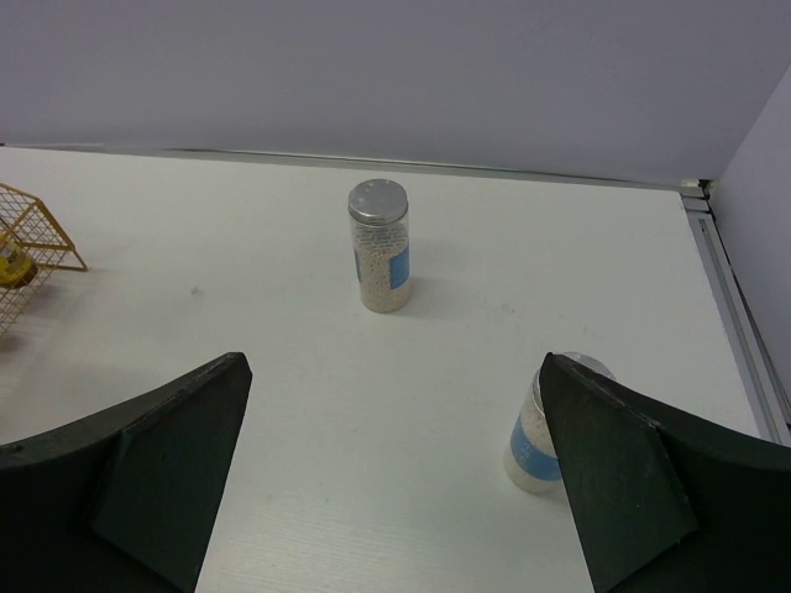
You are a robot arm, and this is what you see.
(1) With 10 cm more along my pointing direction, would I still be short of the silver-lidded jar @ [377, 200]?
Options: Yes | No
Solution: Yes
